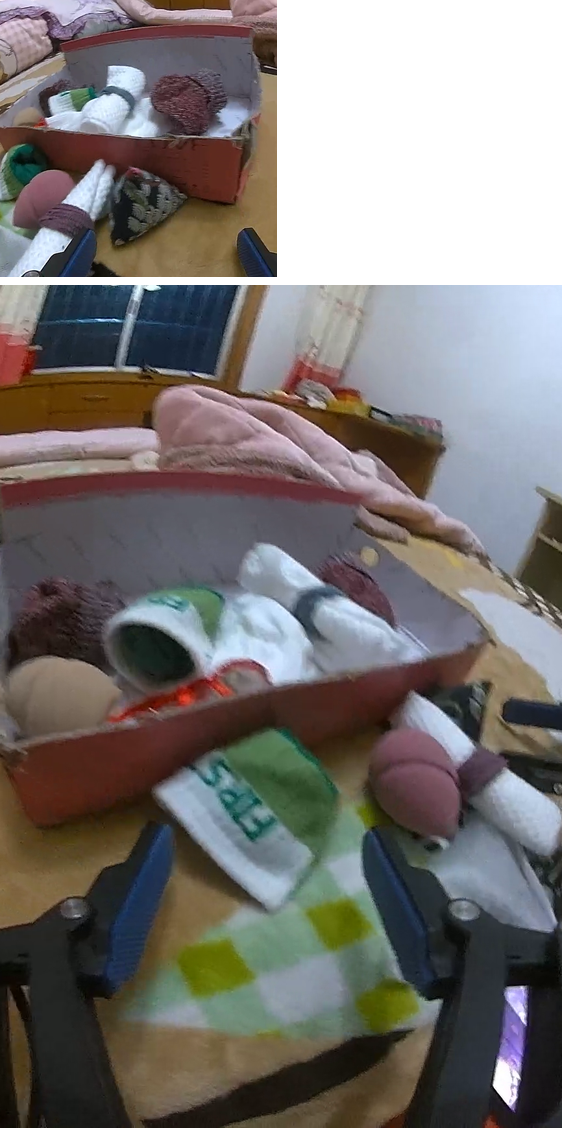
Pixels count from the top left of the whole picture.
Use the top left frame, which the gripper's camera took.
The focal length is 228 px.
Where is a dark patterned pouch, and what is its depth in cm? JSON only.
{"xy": [141, 207], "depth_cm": 12.6}
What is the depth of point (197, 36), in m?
0.222
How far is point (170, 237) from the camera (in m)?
0.136
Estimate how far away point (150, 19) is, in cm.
100.2
